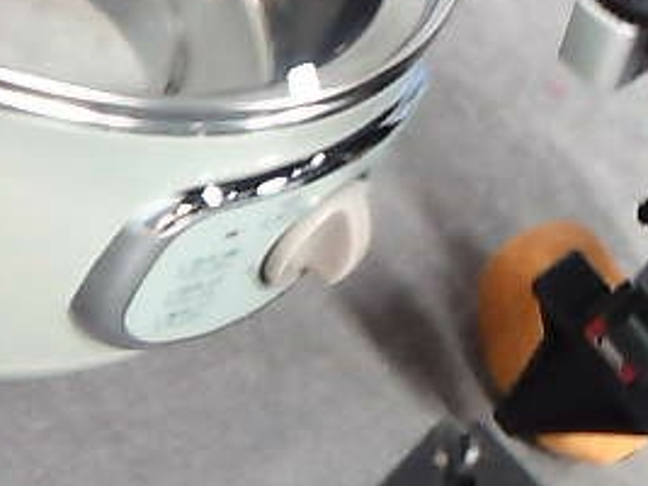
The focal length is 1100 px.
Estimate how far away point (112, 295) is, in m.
0.273
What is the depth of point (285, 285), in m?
0.320
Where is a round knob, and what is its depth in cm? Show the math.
Position in the image: (328, 241)
Endpoints: (275, 285), (368, 211)
Apparent size = sqrt((368 - 275)^2 + (285 - 211)^2) = 119 px
Real size: about 3.3 cm
Distance = focal length * real size / apparent size = 1100 * 3.3 / 119 = 30.5 cm
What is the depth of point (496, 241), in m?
0.476
